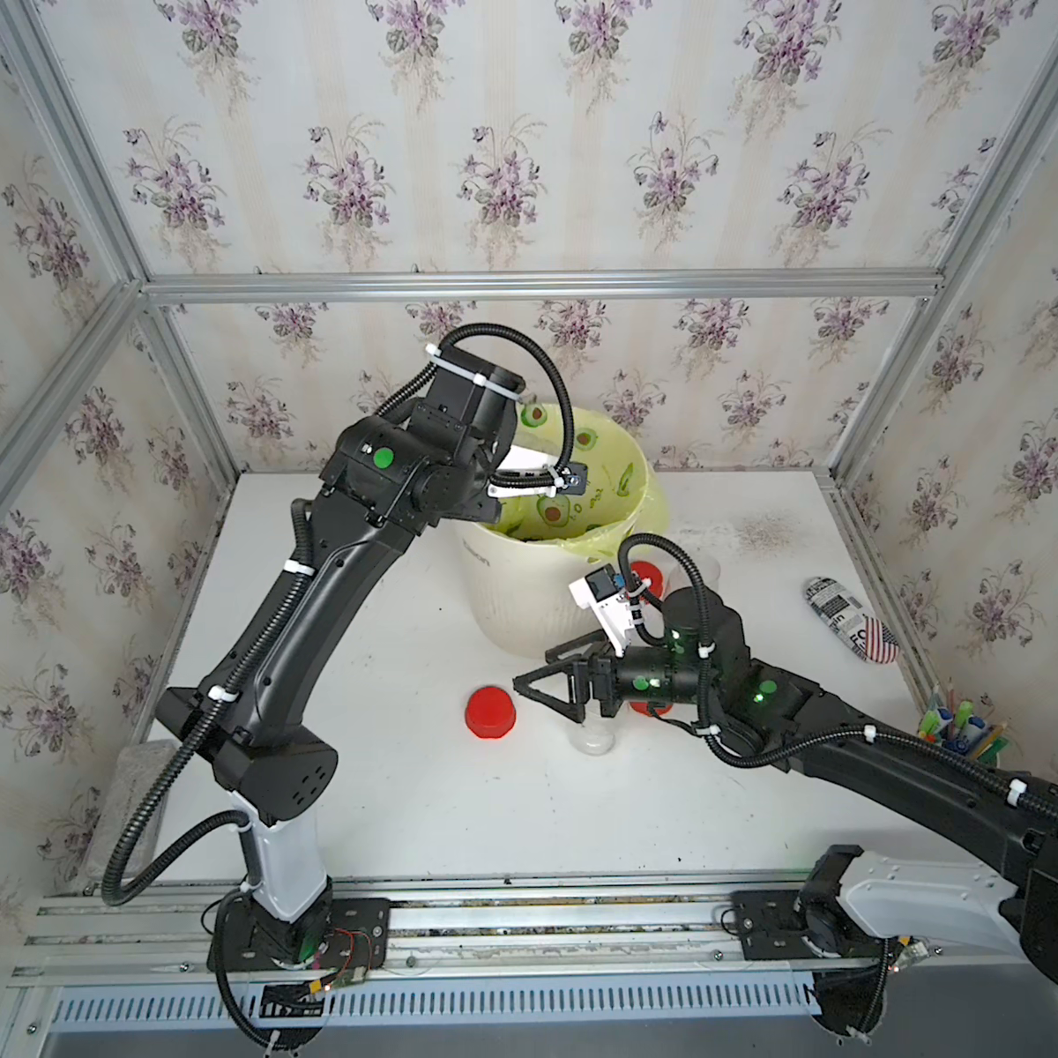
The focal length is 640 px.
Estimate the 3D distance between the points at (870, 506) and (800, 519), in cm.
16.1
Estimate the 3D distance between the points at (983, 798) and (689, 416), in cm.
84.2
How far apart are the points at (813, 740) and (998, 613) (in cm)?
57.4
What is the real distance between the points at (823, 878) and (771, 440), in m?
0.80
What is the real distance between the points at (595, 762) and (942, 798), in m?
0.48
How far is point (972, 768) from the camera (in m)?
0.48
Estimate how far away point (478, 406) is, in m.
0.50
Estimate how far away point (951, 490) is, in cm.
100.2
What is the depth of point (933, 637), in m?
1.04
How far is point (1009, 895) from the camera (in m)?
0.49
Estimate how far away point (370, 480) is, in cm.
45.1
